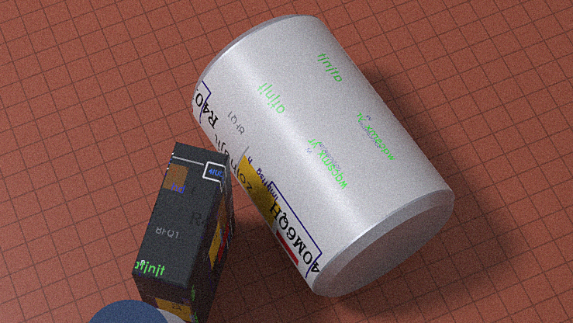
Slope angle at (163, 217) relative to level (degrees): 0 degrees
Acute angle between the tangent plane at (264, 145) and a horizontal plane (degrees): 44 degrees
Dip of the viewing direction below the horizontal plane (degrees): 66 degrees
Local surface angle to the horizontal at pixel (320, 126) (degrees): 6 degrees
